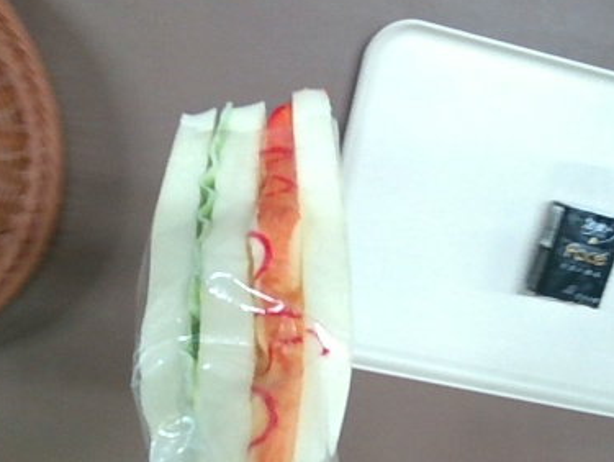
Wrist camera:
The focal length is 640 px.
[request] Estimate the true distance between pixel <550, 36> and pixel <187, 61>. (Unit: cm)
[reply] 26.7 cm
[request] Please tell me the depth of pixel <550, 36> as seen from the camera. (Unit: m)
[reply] 0.472 m
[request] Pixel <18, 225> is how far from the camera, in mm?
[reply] 428 mm
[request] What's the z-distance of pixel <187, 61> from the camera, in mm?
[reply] 468 mm
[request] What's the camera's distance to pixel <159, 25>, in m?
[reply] 0.463 m
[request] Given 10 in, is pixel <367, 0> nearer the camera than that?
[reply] No
